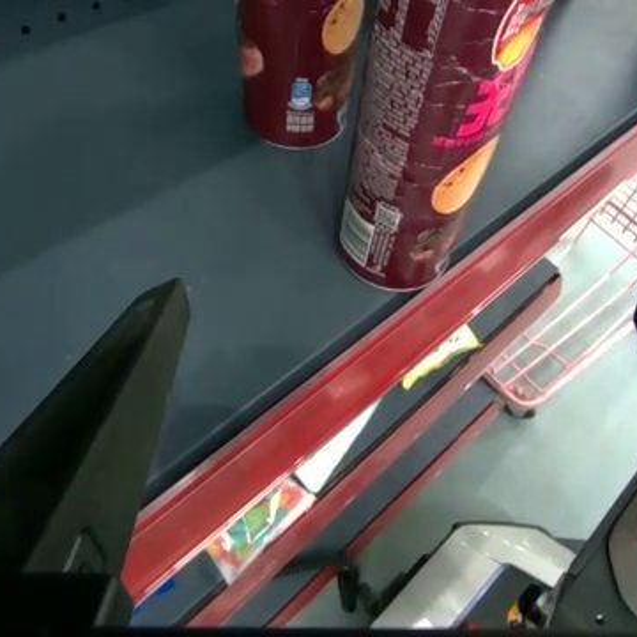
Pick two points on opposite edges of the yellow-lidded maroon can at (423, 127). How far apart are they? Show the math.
Physical size ≈ 6.0 cm
Edge pixels: (362, 104), (492, 154)
Size in pixels = √((492 − 362)² + (154 − 104)²) = 139 px
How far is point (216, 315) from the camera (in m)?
0.301
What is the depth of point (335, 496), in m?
0.693
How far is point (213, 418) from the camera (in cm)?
27.3
